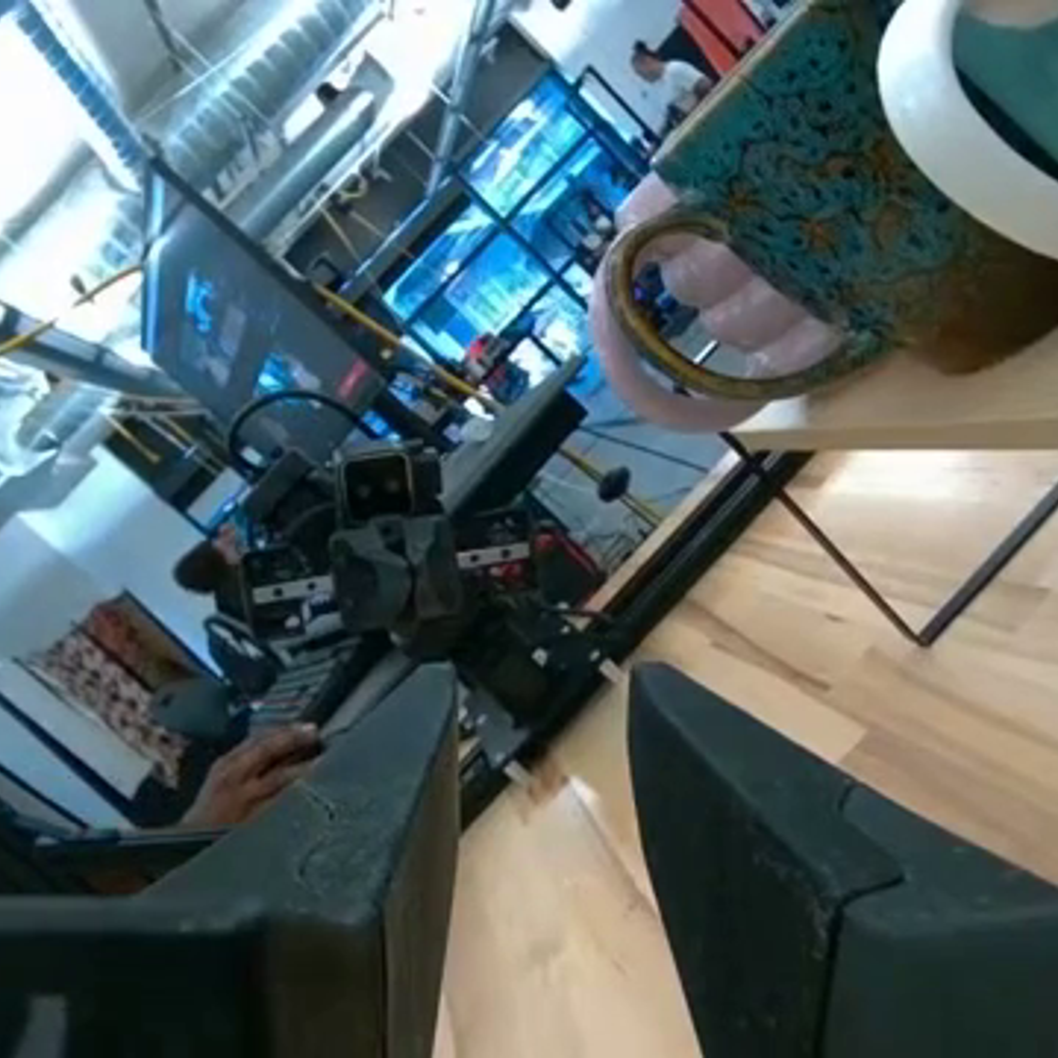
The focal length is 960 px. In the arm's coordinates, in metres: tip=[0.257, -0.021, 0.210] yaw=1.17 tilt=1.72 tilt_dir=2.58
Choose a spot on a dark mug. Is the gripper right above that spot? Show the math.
Dark mug: pixel (800, 186)
Going straight down, the gripper lands: below the picture
Offset right in the picture ≈ 0.120 m
Offset up in the picture ≈ 0.156 m
Picture right, in the arm's axes = (cos(yaw), sin(yaw)) = (cos(1.17), sin(1.17)) = (0.390, 0.921)
Picture up, in the arm's axes = (-sin(yaw), cos(yaw)) = (-0.921, 0.390)
Move = offset right × picture right + offset up × picture up = 0.120 × (0.390, 0.921) + 0.156 × (-0.921, 0.390) = (-0.097, 0.171) m
New position = tip + move = (0.257, -0.021) + (-0.097, 0.171) = (0.160, 0.150) m
Distance to move = √((-0.097)² + 0.171²) = 0.197 m
Lined up (within 0.02 m)? 0.197 ≥ 0.02, so no
